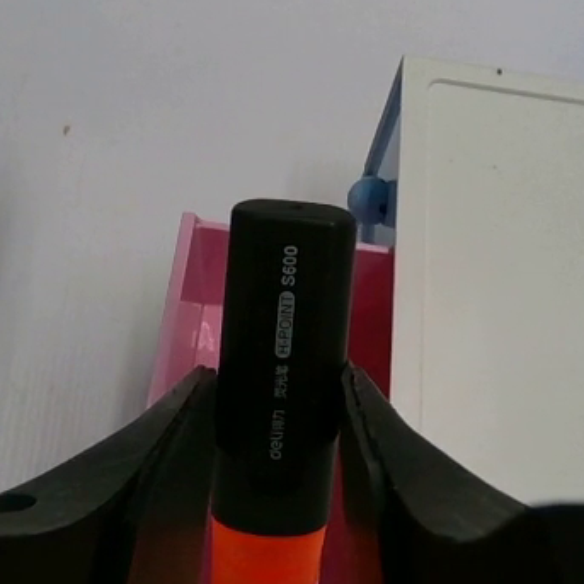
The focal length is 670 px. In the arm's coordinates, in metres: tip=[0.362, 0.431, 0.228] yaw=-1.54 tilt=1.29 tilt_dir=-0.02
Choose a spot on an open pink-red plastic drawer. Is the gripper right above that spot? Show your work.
Open pink-red plastic drawer: pixel (183, 315)
Where the gripper would land: (278, 384)
Gap right in the image ≈ -0.026 m
Gap up in the image ≈ 0.042 m
Image right, in the arm's axes = (cos(yaw), sin(yaw)) = (cos(-1.54), sin(-1.54)) = (0.031, -1.000)
Image up, in the arm's axes = (-sin(yaw), cos(yaw)) = (1.000, 0.031)
Move = gap right × image right + gap up × image up = -0.026 × (0.031, -1.000) + 0.042 × (1.000, 0.031) = (0.041, 0.027) m
New position = tip + move = (0.362, 0.431) + (0.041, 0.027) = (0.403, 0.458) m
Length of the move = √(0.041² + 0.027²) = 0.049 m
Lined up (within 0.02 m)? 0.049 ≥ 0.02, so no
